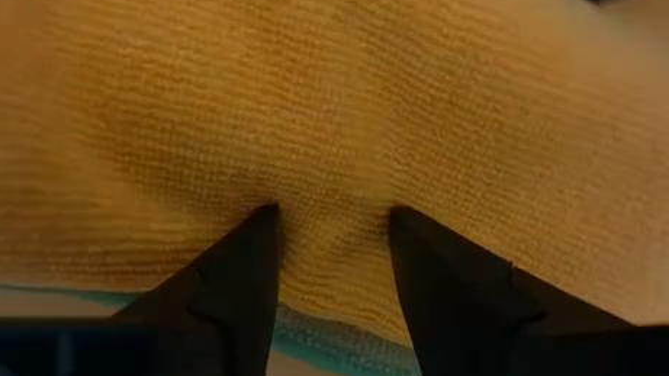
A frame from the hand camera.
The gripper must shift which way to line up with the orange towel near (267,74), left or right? left
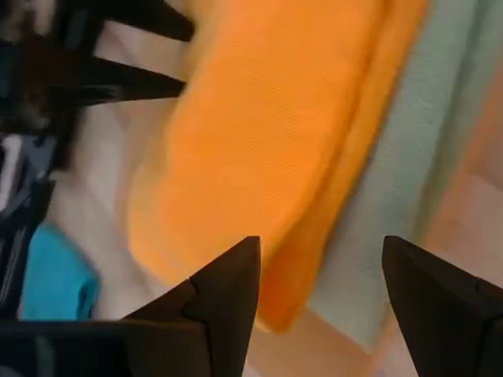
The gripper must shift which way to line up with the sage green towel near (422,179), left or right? right
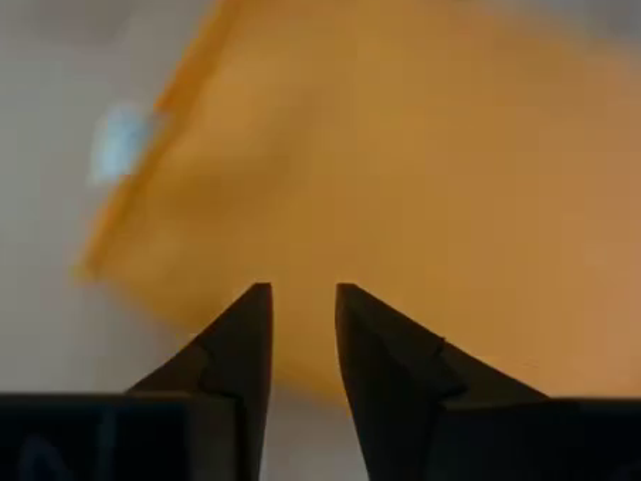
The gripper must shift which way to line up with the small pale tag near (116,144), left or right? left
